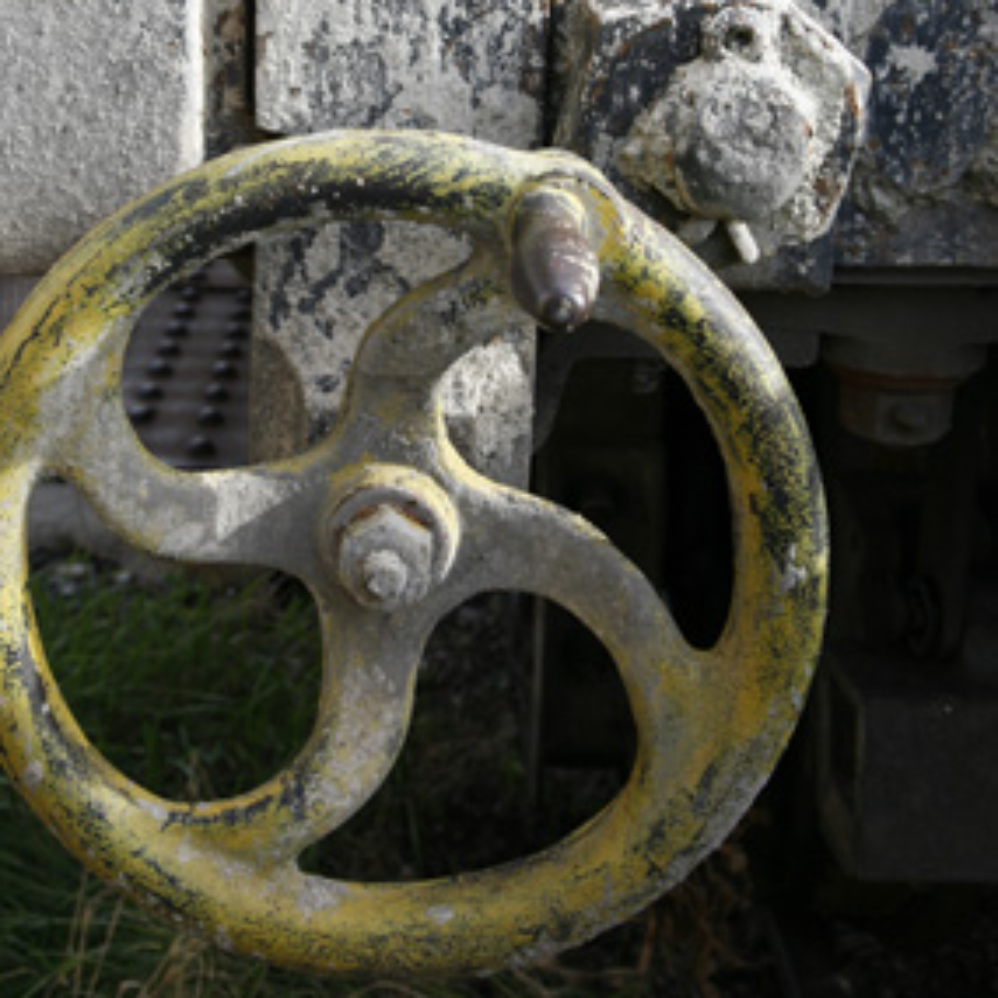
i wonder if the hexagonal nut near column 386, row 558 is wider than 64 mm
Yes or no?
No
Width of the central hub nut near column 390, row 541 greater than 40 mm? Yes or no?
Yes
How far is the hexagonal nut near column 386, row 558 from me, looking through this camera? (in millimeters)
1050
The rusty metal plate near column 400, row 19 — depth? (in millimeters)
1206
